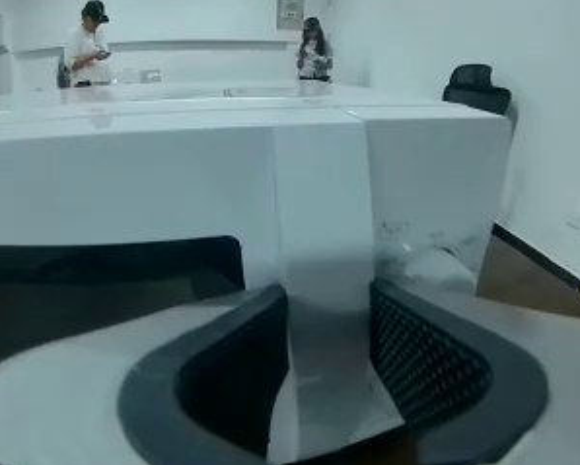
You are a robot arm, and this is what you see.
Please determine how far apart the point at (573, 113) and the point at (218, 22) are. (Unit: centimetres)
Approximately 463.1 centimetres.

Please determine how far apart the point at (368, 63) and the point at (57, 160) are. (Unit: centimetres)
Approximately 366.3 centimetres.

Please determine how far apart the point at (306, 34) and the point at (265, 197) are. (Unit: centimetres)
Approximately 361.3 centimetres.

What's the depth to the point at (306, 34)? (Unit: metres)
Approximately 2.878 metres.

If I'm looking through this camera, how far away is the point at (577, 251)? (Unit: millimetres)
Approximately 1231 millimetres.

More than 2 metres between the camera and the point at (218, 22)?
Yes.

